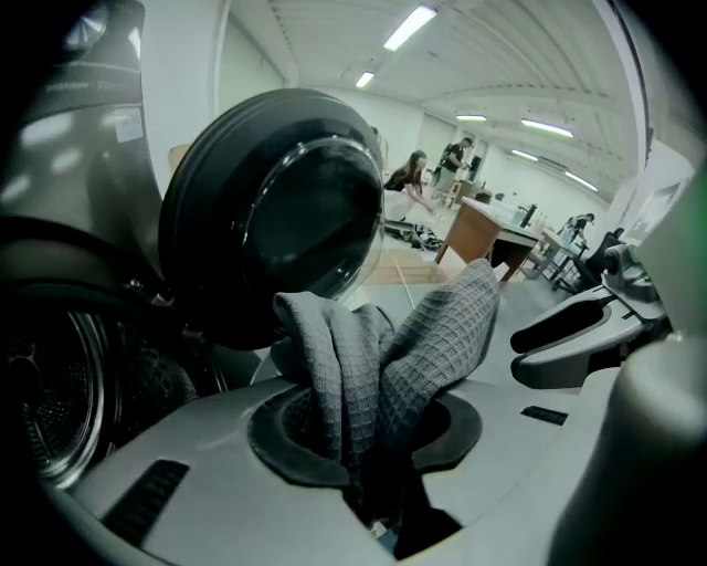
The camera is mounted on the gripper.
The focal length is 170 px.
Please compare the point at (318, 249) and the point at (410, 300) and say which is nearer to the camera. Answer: point at (318, 249)
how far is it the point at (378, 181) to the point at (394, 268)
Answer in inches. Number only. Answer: 35.8
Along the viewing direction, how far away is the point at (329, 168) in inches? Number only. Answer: 7.6
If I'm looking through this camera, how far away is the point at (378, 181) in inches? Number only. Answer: 11.9
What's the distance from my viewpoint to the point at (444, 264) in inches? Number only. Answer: 53.7
